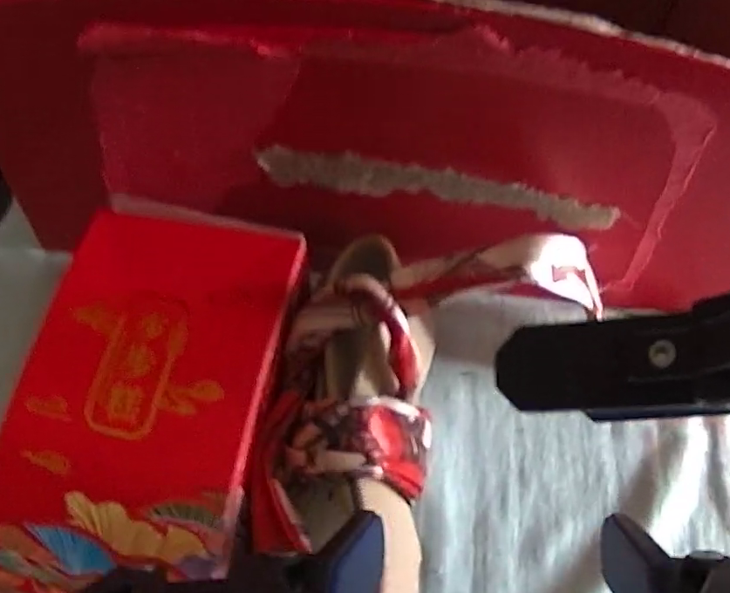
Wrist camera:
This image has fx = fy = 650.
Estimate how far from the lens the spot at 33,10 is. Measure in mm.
about 159 mm
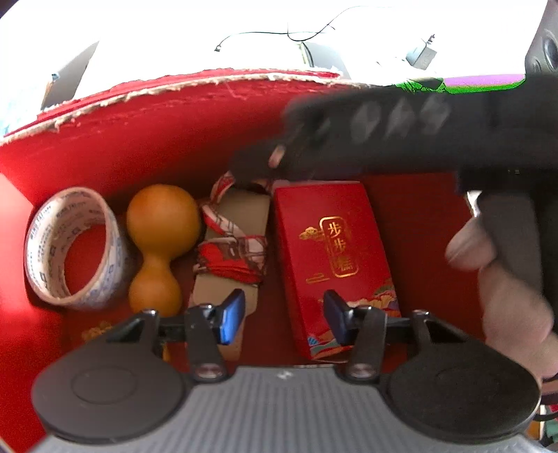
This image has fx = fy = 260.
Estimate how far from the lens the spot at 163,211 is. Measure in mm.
about 158 mm
